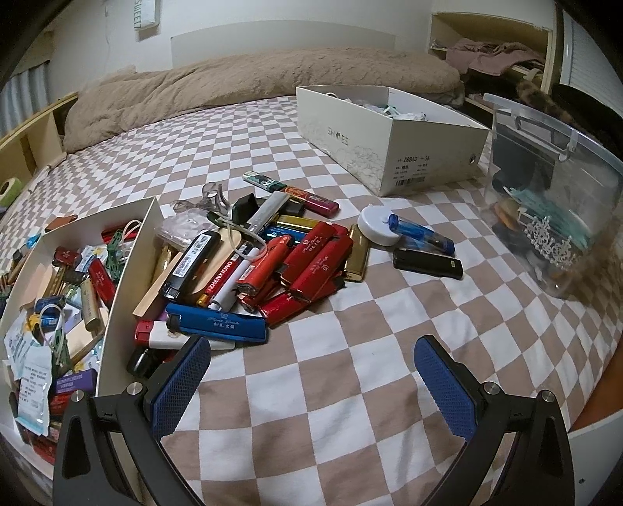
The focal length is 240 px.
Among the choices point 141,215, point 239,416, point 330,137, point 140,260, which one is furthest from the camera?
point 330,137

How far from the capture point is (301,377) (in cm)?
15.7

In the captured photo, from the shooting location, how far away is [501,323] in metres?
0.174

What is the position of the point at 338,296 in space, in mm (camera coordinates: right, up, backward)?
(22, -25, -209)

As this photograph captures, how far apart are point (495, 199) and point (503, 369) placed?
10.53 inches

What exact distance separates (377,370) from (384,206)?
21.1 cm

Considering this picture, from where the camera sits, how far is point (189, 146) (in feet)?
1.475

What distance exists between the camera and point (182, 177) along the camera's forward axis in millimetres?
358

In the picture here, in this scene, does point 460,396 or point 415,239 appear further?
point 415,239

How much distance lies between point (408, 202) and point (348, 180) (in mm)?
97

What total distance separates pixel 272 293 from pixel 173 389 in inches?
5.65

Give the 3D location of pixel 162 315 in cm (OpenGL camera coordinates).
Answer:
(-13.0, -4.0, -17.4)

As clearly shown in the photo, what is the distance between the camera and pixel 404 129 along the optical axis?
0.806ft

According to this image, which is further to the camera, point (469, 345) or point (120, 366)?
point (469, 345)

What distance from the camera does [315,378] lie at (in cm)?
15.7

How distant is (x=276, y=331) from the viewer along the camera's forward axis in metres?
0.185

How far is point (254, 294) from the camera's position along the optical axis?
19.2cm

